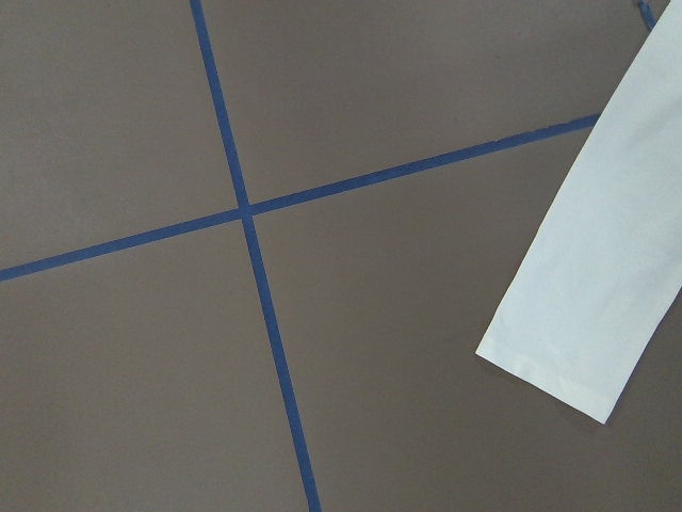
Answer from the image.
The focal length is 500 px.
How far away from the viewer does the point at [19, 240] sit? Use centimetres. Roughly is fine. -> approximately 45 centimetres
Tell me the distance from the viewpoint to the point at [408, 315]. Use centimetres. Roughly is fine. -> approximately 43 centimetres
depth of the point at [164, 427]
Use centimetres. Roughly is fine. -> approximately 43 centimetres
